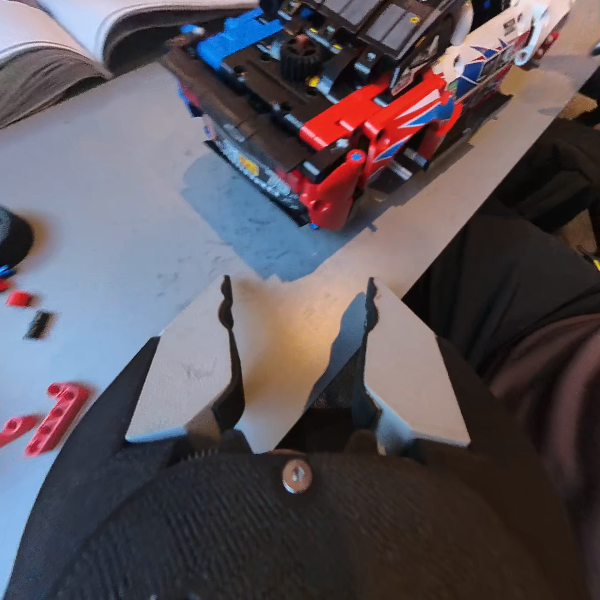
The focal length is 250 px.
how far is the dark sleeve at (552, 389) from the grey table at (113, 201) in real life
34.2 cm.
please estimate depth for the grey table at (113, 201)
17.0 cm.
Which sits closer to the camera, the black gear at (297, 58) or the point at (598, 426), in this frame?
The black gear at (297, 58).
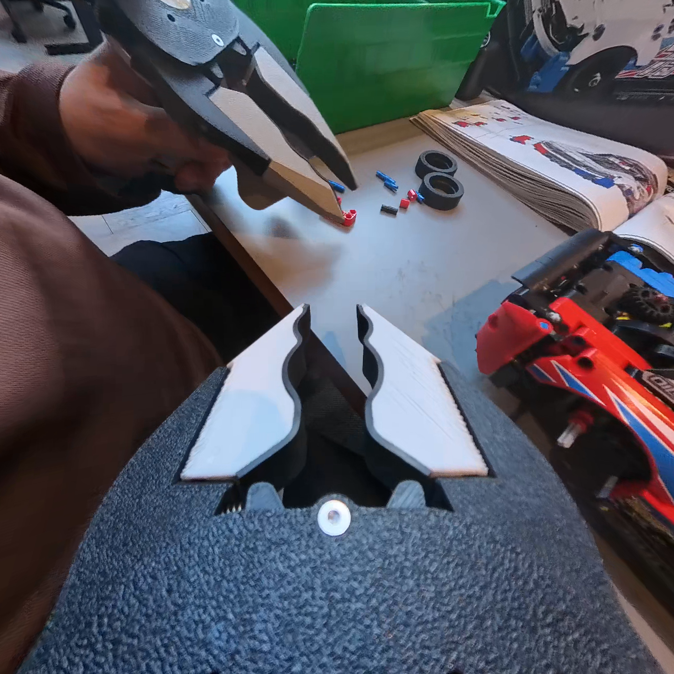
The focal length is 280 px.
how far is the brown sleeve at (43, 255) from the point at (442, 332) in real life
22.7 cm.
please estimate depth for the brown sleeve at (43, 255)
13.0 cm.
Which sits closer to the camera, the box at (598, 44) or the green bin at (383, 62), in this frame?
The green bin.
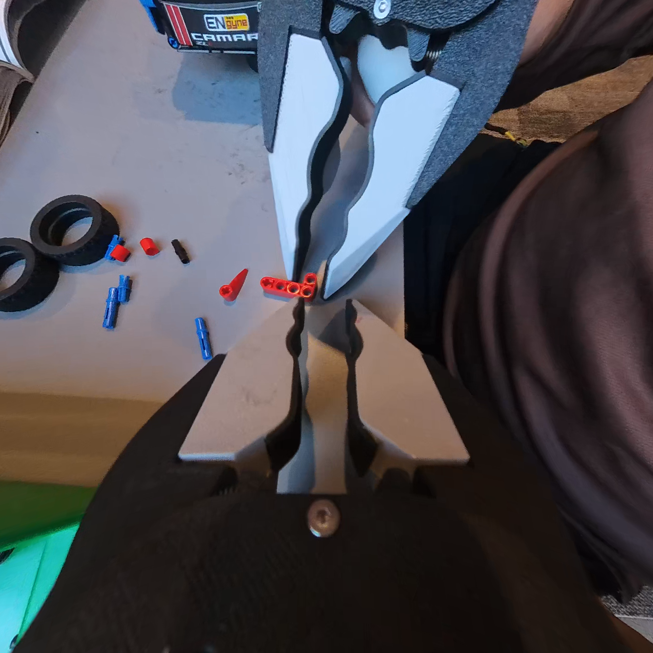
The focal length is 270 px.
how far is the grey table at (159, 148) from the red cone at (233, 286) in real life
12.7 cm.
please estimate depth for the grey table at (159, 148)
19.5 cm.
